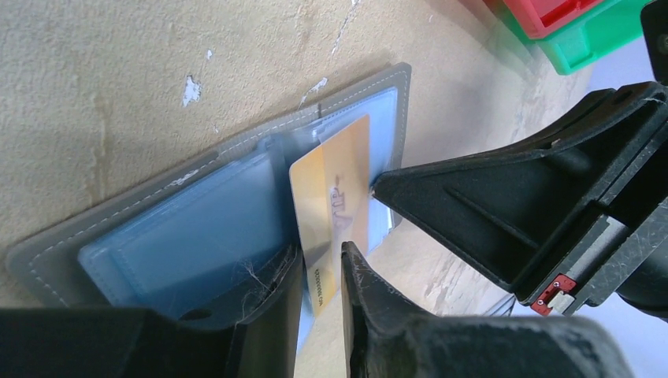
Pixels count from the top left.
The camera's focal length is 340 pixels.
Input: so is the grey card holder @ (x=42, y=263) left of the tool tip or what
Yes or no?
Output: Yes.
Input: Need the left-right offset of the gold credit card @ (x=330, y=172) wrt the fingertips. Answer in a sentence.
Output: The TCP must translate sideways to align with the gold credit card @ (x=330, y=172), by 0.4 cm to the right.
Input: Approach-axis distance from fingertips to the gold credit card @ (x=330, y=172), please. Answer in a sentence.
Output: Depth-wise, along the approach, the gold credit card @ (x=330, y=172) lies in front of the fingers by 1.8 cm.
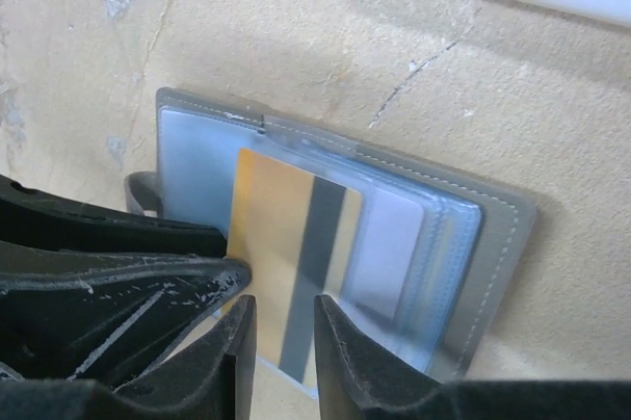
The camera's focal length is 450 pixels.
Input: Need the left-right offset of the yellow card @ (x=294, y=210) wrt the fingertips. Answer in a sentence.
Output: The TCP must translate sideways to align with the yellow card @ (x=294, y=210), by 0.4 cm to the right.
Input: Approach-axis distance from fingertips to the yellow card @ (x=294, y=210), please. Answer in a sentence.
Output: Depth-wise, along the approach, the yellow card @ (x=294, y=210) lies in front of the fingers by 3.5 cm.
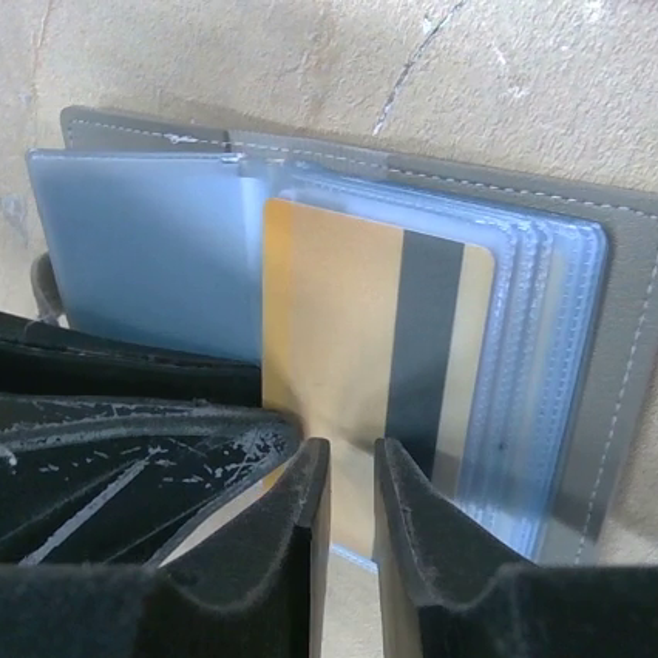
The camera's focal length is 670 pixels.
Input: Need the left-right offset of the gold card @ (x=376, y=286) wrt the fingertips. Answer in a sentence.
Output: The TCP must translate sideways to align with the gold card @ (x=376, y=286), by 0.5 cm to the right.
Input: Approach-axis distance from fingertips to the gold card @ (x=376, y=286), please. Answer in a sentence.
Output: Depth-wise, along the approach, the gold card @ (x=376, y=286) lies in front of the fingers by 2.0 cm.
